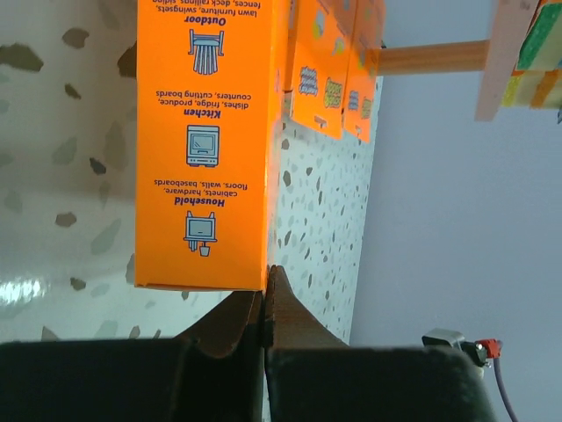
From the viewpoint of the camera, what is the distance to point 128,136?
0.196 metres

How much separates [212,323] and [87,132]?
0.461 feet

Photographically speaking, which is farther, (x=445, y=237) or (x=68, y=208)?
(x=445, y=237)

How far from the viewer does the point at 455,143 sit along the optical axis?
27.87 inches

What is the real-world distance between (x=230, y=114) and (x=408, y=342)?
768 mm

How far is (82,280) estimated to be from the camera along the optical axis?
181 mm

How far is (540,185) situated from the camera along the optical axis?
646 millimetres

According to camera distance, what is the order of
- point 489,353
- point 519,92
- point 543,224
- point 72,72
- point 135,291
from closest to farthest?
point 72,72 < point 135,291 < point 519,92 < point 489,353 < point 543,224

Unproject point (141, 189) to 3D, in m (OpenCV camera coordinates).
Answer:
(-0.043, -0.007, 0.100)

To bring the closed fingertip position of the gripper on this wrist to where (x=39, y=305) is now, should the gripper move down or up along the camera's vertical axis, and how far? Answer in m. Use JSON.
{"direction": "down", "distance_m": 0.020}

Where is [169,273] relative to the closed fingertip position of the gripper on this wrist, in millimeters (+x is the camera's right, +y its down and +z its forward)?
(-27, -6, -45)

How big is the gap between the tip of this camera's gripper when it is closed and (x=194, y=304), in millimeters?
142

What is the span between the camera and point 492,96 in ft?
0.849

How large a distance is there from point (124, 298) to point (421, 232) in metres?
0.654

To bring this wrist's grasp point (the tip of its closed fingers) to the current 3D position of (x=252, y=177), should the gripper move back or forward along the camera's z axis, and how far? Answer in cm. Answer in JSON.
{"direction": "back", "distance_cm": 4.7}

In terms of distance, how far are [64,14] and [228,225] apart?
0.460 feet

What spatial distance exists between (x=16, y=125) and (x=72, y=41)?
4.9 cm

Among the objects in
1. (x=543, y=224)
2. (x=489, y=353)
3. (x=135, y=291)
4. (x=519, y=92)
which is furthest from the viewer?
(x=543, y=224)

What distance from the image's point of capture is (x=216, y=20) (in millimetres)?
96

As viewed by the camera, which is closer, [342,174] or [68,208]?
[68,208]

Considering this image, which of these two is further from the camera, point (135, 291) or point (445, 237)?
point (445, 237)

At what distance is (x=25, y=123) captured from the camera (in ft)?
0.487

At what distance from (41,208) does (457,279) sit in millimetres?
732

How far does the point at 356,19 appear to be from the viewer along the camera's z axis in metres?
0.305

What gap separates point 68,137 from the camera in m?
0.165

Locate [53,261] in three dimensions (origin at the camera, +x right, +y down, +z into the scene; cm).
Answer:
(-11.5, 2.3, 16.6)

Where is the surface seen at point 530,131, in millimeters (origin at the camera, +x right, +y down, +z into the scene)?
(472, -159, 654)
